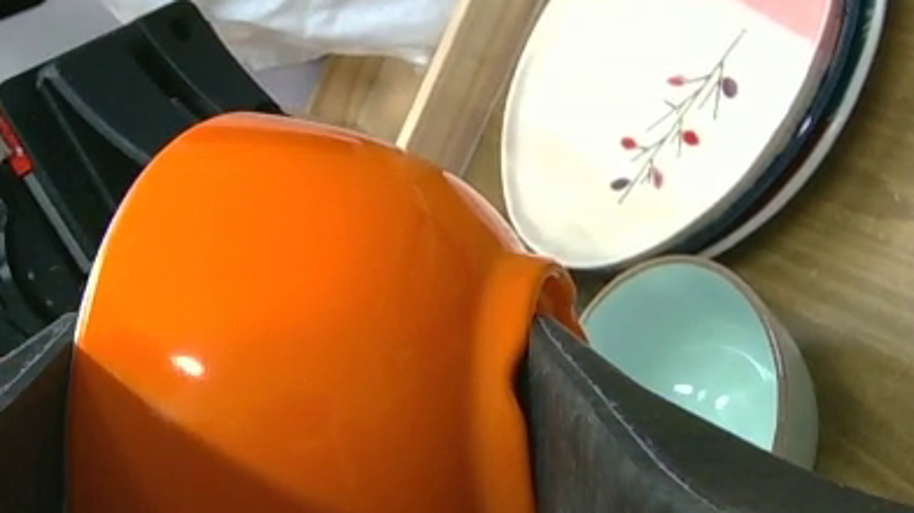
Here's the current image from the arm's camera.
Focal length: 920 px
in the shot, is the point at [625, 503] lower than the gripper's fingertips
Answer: Yes.
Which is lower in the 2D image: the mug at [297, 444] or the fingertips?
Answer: The mug at [297, 444].
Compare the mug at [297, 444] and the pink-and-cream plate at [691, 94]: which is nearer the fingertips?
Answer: The mug.
